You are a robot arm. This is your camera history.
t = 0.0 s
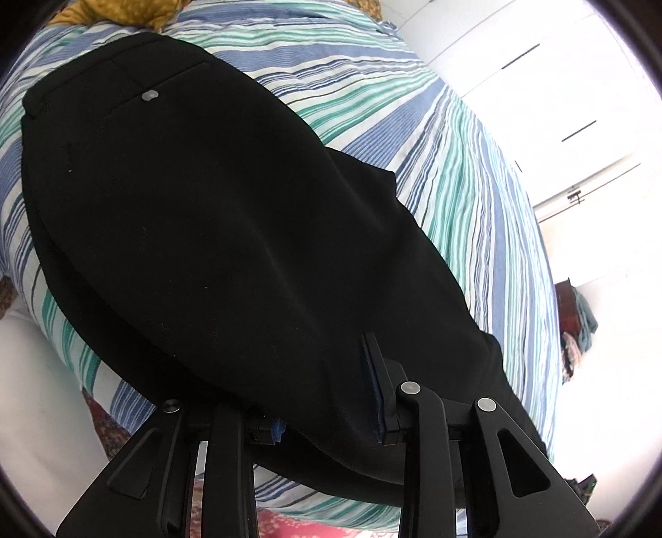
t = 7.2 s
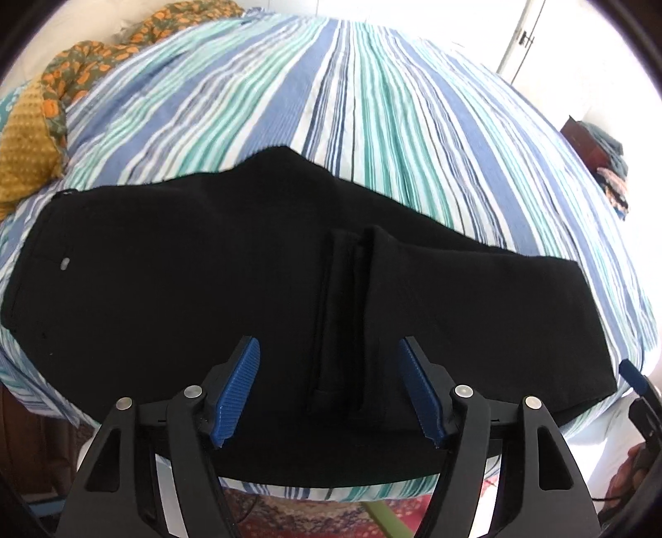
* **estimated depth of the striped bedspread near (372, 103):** 34 centimetres
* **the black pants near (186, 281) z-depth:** 16 centimetres
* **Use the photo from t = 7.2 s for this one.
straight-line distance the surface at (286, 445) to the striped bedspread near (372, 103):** 44 centimetres
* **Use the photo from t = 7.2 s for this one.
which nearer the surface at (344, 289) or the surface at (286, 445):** The surface at (286, 445)
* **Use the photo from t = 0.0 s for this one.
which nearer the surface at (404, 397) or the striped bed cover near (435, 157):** The surface at (404, 397)
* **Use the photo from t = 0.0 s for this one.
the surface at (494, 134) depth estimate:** 162 centimetres
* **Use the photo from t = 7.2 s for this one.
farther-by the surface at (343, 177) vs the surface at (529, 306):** 7 centimetres
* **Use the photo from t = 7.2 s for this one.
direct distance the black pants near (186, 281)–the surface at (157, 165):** 18 centimetres
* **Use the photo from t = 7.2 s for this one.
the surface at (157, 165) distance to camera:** 23 centimetres
